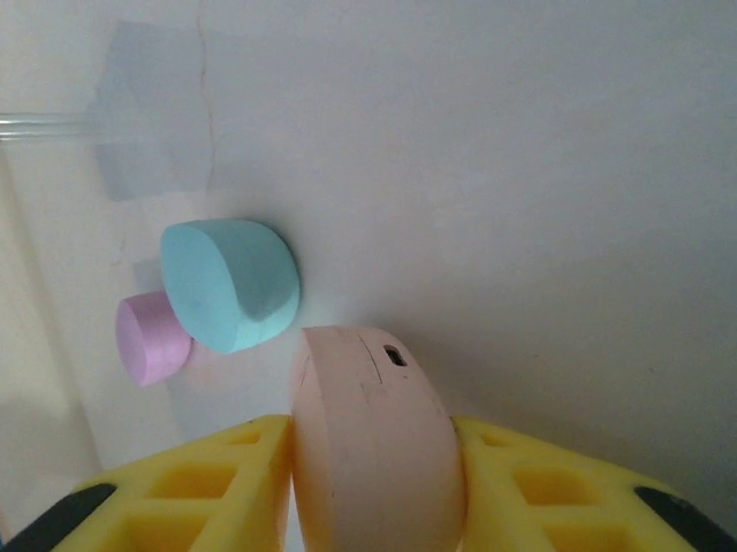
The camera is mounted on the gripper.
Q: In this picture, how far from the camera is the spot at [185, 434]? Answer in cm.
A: Around 27.9 centimetres.
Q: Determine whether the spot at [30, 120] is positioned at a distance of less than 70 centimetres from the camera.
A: Yep.
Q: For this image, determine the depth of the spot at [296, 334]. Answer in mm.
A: Around 149 millimetres.
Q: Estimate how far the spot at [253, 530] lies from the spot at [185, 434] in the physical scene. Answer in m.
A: Around 0.245 metres.
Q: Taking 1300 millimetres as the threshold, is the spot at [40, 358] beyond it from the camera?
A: Nope.
